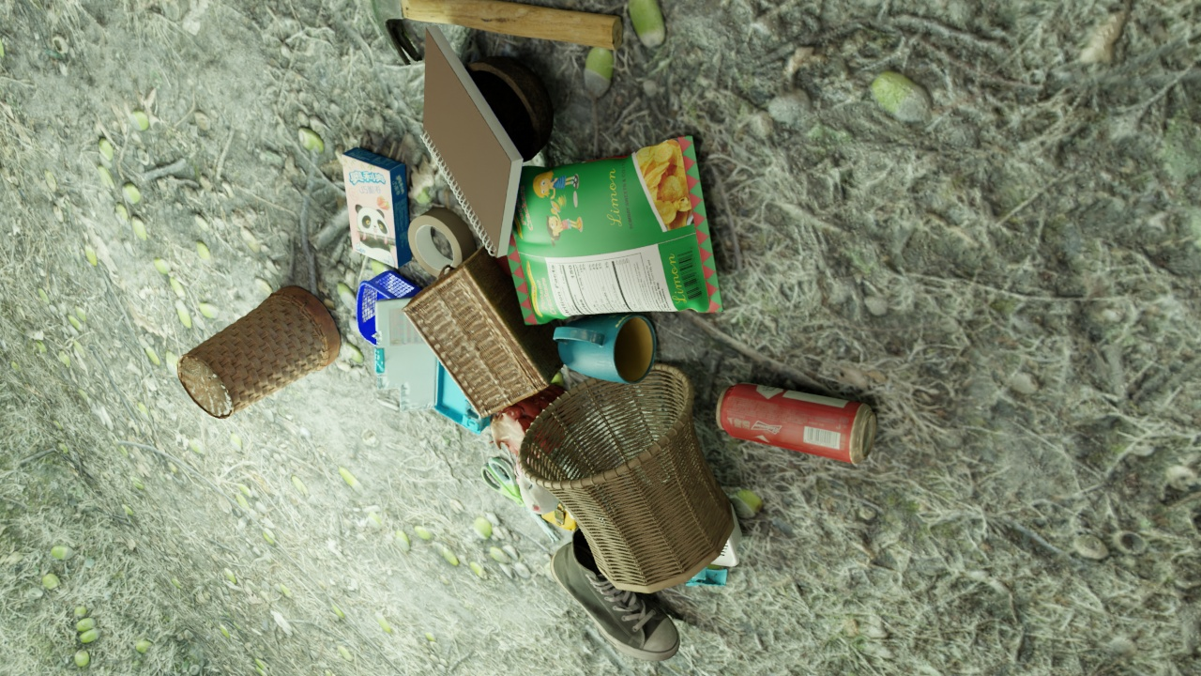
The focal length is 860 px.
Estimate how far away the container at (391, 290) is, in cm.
127.7
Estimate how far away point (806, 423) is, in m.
0.940
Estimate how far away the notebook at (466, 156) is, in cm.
98.0
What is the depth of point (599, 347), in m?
1.014
